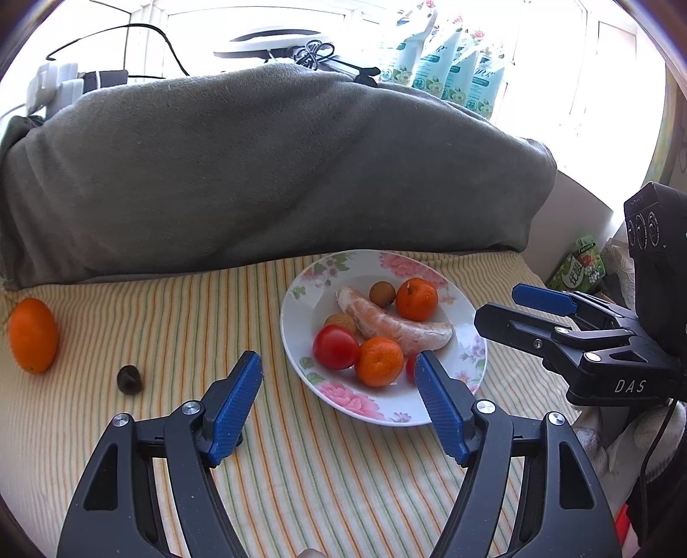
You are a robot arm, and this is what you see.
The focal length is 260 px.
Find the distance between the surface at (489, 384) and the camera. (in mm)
Roughly 201 millimeters.

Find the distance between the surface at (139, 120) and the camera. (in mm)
Roughly 118 millimeters.

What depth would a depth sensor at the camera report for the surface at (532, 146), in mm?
Roughly 263 millimeters.

